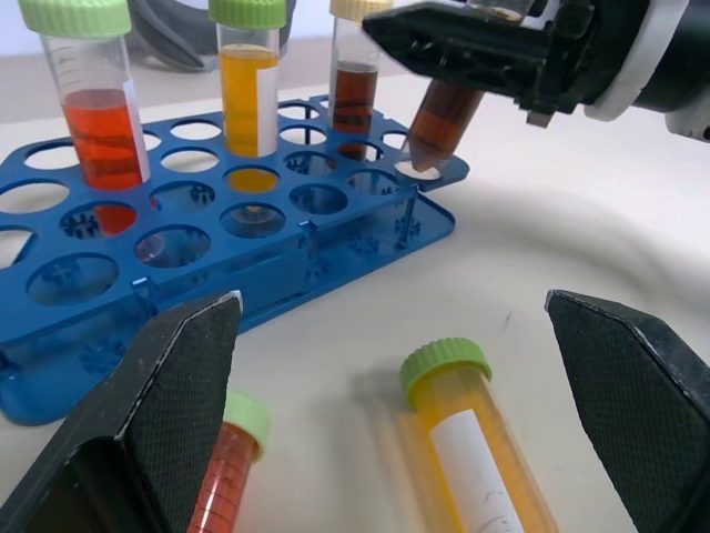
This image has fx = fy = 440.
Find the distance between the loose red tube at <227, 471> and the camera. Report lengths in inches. 4.9
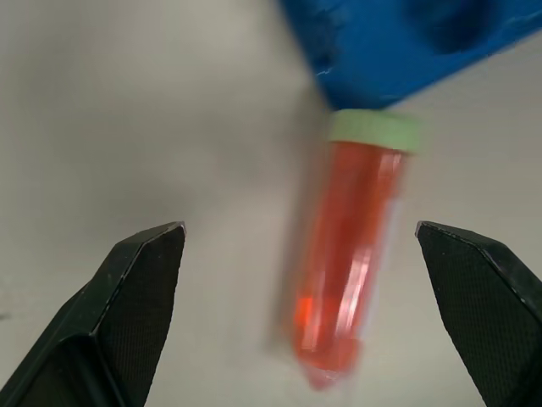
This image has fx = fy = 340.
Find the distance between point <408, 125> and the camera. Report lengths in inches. 5.2
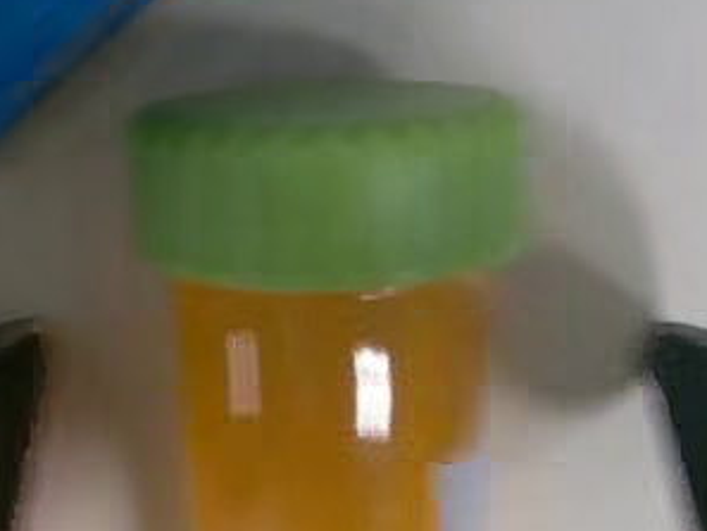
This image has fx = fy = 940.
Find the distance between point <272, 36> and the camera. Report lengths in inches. 3.6
